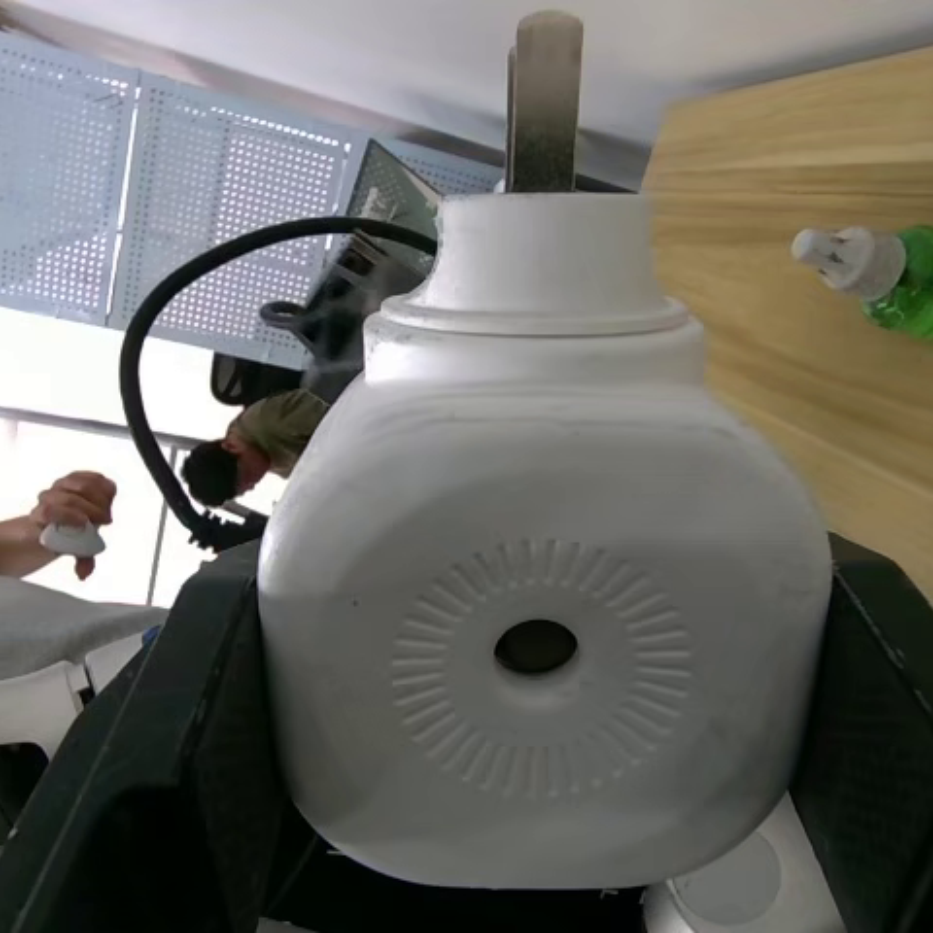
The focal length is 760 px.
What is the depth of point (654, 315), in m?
0.071
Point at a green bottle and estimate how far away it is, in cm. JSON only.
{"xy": [918, 280], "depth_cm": 31.4}
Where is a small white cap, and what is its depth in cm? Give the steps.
Location: (858, 261)
Edges: (791, 248), (903, 272)
Size in pixels = √((903 - 791)² + (272 - 248)²) = 115 px
Actual size ≈ 4.7 cm
Depth = focal length · actual size / size in pixels = 760 · 4.7 / 115 = 31.1 cm
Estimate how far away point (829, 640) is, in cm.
7.5
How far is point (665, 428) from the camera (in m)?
0.067
